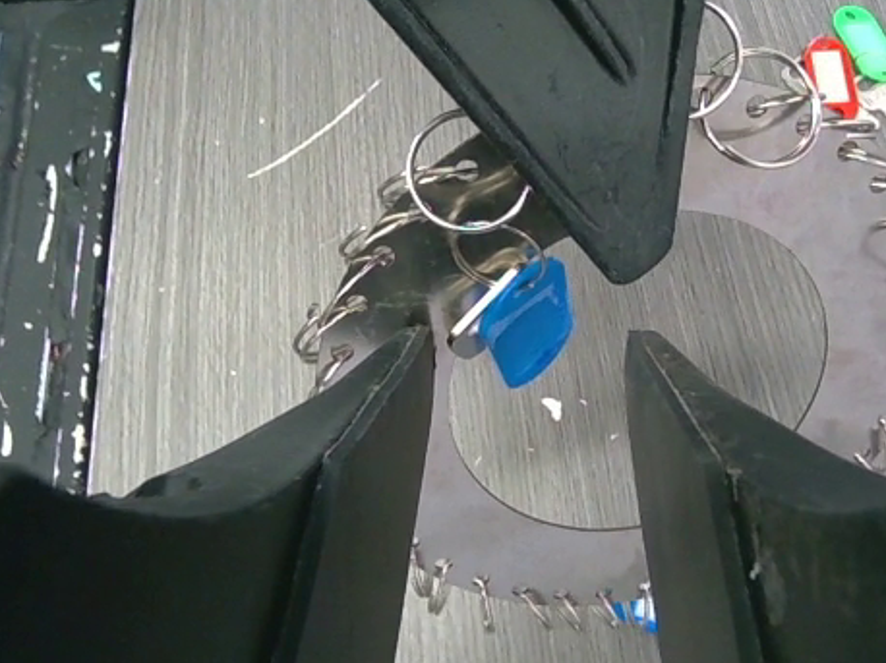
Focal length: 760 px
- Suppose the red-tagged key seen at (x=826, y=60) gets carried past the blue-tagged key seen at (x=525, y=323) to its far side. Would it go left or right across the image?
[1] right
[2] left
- 2
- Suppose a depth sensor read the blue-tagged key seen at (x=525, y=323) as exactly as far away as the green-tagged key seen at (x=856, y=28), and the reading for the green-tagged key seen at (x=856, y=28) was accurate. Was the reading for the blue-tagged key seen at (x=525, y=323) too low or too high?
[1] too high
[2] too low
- 1
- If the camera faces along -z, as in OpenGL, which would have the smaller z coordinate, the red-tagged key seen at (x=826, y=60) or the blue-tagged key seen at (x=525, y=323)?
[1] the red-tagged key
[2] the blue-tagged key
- 1
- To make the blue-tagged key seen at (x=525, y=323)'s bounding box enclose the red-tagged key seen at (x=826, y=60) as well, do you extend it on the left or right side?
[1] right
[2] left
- 1
